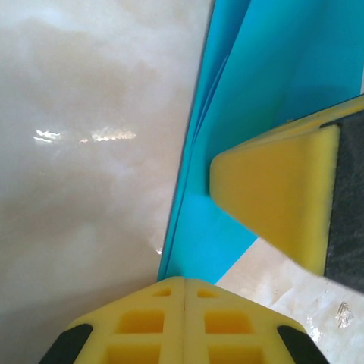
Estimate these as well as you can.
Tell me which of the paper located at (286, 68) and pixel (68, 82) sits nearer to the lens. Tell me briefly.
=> Pixel (68, 82) is in front.
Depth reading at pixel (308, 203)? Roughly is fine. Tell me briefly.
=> 7 cm or so.
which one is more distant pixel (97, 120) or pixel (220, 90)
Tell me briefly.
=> Pixel (220, 90) is more distant.
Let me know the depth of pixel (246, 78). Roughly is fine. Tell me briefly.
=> It's roughly 10 cm from the lens.
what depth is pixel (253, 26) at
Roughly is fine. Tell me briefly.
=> Roughly 10 cm.
